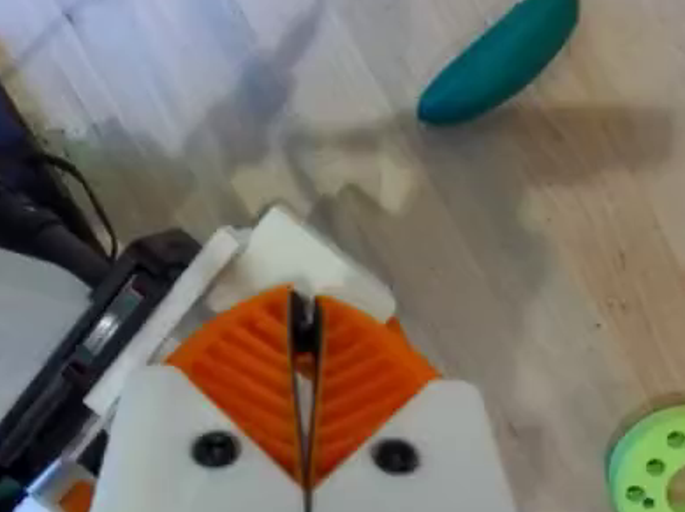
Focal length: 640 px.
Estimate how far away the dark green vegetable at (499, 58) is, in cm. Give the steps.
Physical size ≈ 3.3 cm
Edge pixels: (480, 36), (524, 86)
Size in pixels = √((524 - 480)² + (86 - 36)²) = 67 px
Depth = focal length · physical size / size in pixels = 640 · 3.3 / 67 = 31.5 cm
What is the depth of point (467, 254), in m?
0.362
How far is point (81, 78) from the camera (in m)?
0.381
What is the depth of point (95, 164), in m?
0.390
